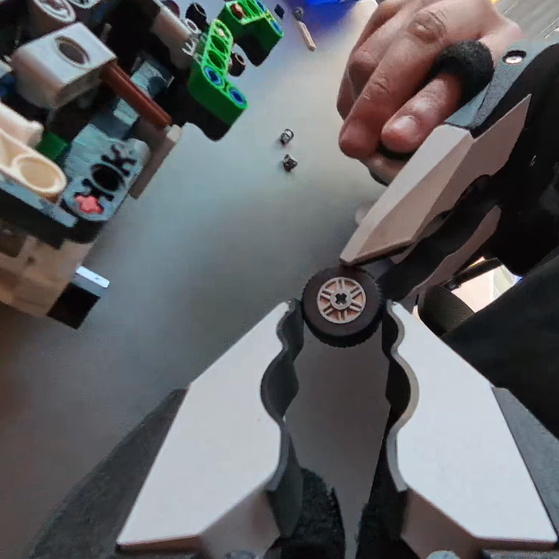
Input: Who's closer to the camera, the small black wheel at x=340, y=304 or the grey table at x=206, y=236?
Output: The small black wheel sits closer.
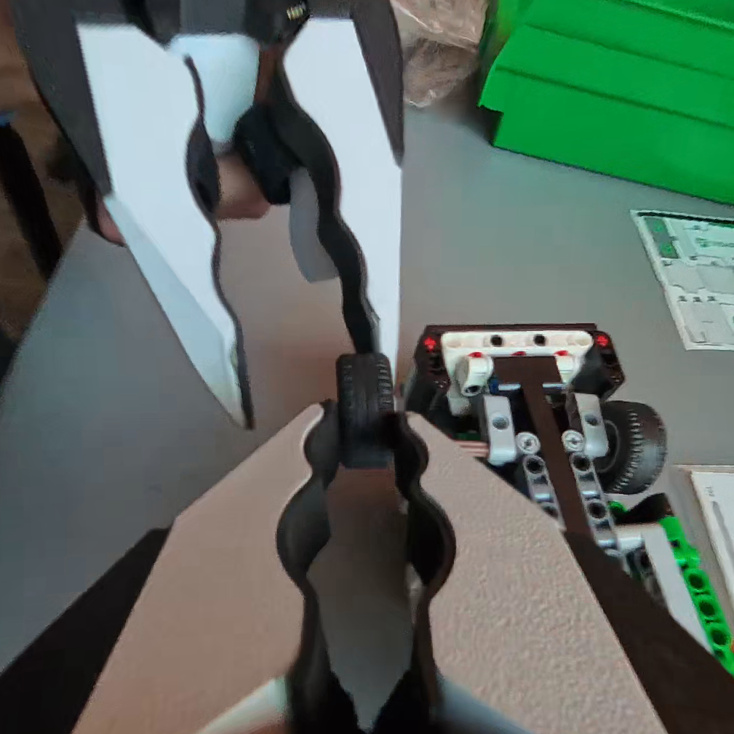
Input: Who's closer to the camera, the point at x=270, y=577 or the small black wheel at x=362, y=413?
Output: The point at x=270, y=577 sits closer.
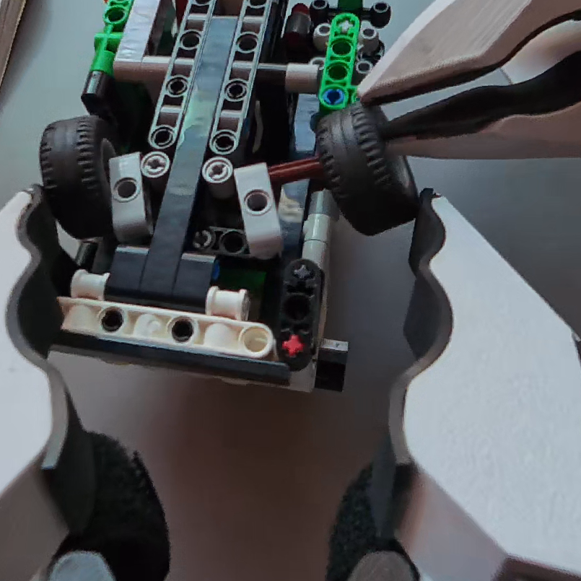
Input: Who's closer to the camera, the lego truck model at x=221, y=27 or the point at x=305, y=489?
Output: The lego truck model at x=221, y=27 sits closer.
